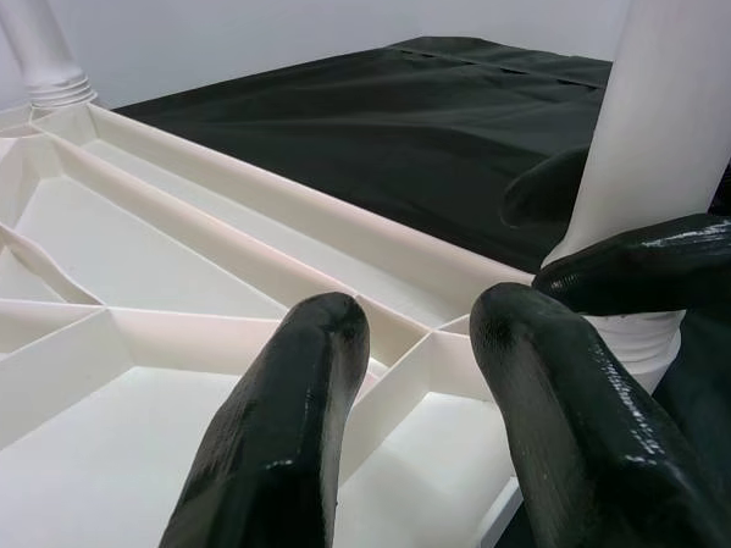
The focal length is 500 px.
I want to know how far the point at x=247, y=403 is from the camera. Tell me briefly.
Close to 6.4 cm.
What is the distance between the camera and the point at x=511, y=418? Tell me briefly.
8.4 cm.
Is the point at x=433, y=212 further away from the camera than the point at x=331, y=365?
Yes
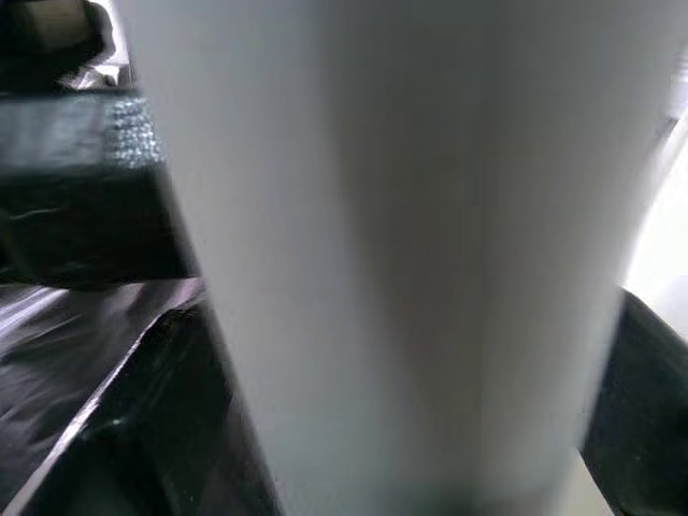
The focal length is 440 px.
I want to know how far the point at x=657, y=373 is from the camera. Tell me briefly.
Close to 6.1 cm.
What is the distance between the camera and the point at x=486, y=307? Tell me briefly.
5.0 cm.
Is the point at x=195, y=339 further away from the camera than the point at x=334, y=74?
Yes
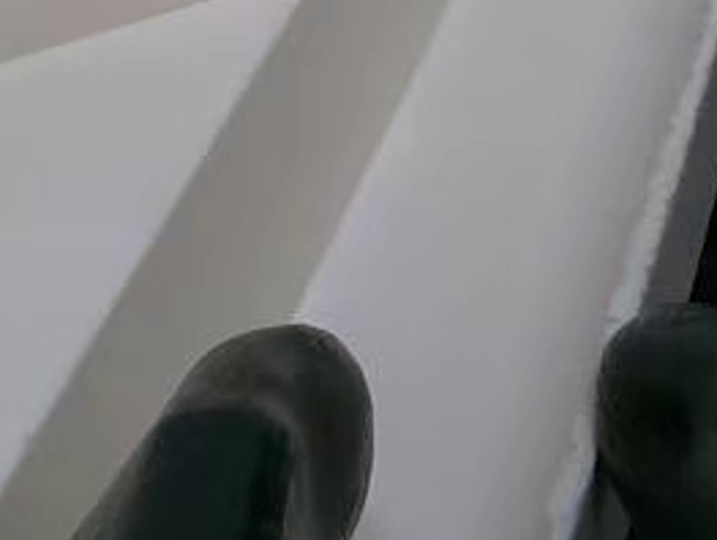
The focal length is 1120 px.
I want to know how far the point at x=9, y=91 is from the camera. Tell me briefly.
Close to 23.1 cm.
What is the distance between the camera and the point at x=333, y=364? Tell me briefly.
9.2 cm.
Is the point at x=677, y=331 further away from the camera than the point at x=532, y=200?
No
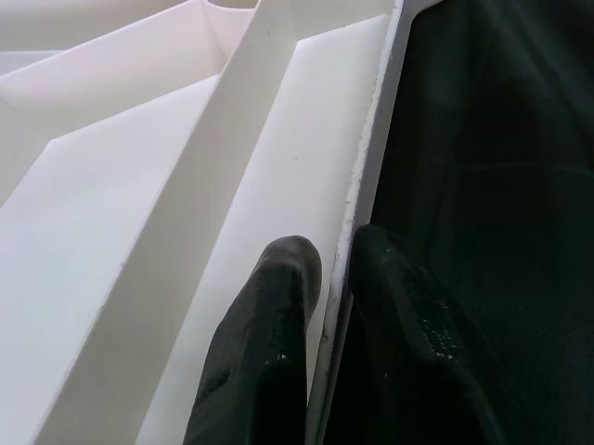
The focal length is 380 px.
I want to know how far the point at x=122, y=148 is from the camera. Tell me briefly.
Close to 25.0 cm.
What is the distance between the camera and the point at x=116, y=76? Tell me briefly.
25.6 cm.
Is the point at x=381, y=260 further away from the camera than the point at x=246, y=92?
No
